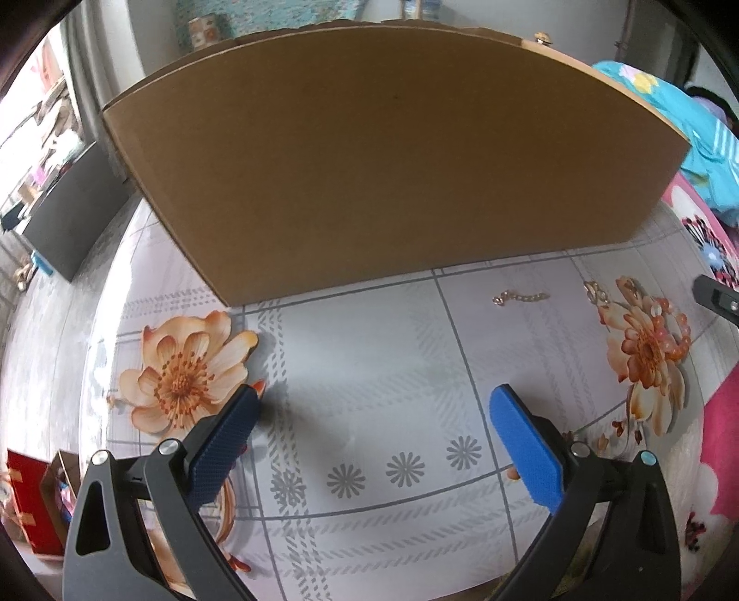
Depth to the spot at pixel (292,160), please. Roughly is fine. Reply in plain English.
The depth of the spot at pixel (292,160) is 73mm.
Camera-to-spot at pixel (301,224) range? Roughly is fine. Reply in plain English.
The camera is separated from the spot at pixel (301,224) by 97mm.
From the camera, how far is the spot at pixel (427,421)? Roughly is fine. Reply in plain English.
The z-distance from the camera to the spot at pixel (427,421) is 109mm.
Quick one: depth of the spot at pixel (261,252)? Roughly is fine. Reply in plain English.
The camera is separated from the spot at pixel (261,252) by 106mm.
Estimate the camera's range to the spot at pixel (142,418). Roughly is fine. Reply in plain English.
Along the camera's viewing axis, the spot at pixel (142,418) is 102mm out.
